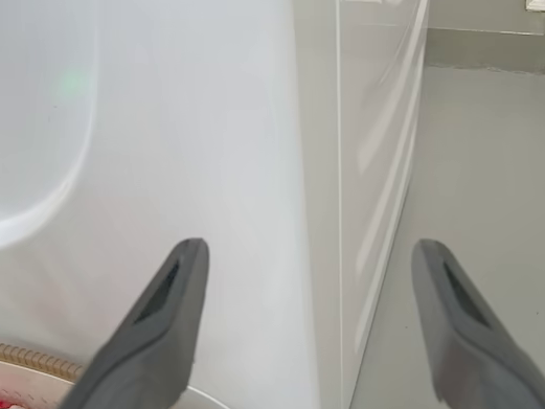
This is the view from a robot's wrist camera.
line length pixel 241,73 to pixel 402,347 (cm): 39.2
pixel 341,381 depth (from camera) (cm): 32.7
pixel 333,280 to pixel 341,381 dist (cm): 10.7
